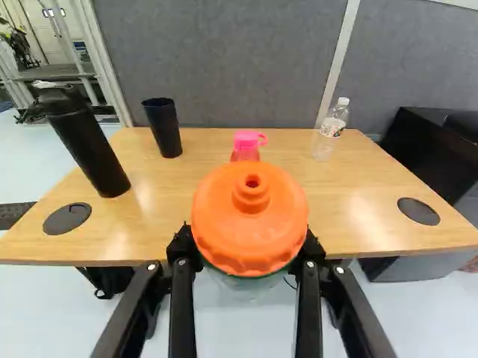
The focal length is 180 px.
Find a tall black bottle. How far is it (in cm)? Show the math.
Position in the image: (70, 115)
Edges: (68, 149), (100, 127)
Apparent span = √((100 − 68)² + (149 − 127)²) = 39 px
Physical span ≈ 7.4 cm
Depth = focal length × physical span ÷ apparent span = 180 × 7.4 ÷ 39 = 34.2 cm
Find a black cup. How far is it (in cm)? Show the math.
Position in the image: (160, 110)
Edges: (152, 131), (178, 122)
Apparent span = √((178 − 152)² + (131 − 122)²) = 28 px
Physical span ≈ 7.8 cm
Depth = focal length × physical span ÷ apparent span = 180 × 7.8 ÷ 28 = 50.1 cm
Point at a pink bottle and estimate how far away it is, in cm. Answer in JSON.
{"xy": [248, 141], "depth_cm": 33.5}
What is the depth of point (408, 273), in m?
0.847
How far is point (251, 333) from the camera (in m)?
0.780
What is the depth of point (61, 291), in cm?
87.6
